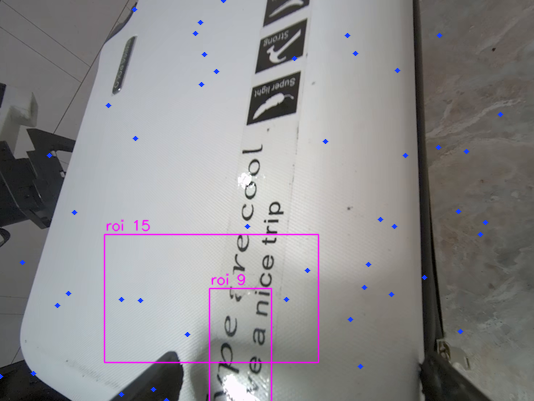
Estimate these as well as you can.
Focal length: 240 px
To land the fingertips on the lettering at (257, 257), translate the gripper 1.3 cm left, 3.8 cm up and 1.4 cm forward.
